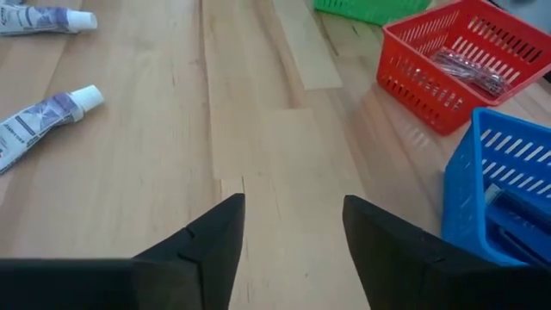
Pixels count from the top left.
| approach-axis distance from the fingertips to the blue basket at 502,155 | 0.099 meters. |
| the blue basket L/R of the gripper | Right. |
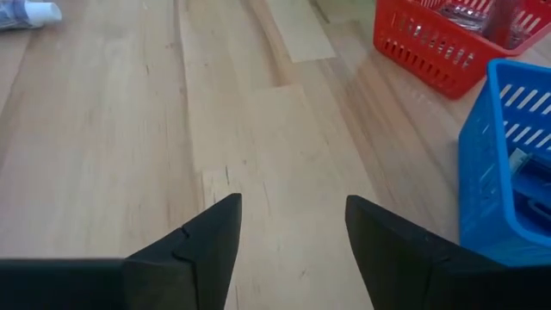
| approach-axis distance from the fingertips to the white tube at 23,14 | 0.182 meters. |
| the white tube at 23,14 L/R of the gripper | Left. |
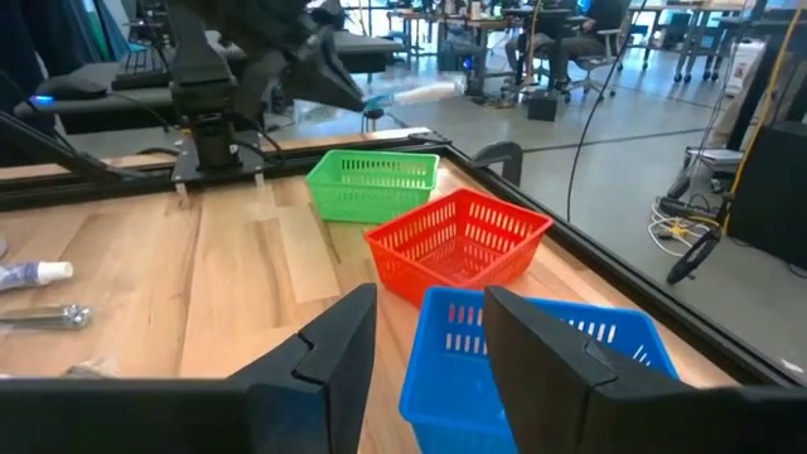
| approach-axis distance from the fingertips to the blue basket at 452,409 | 0.118 meters. |
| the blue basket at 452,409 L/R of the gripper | Right. |
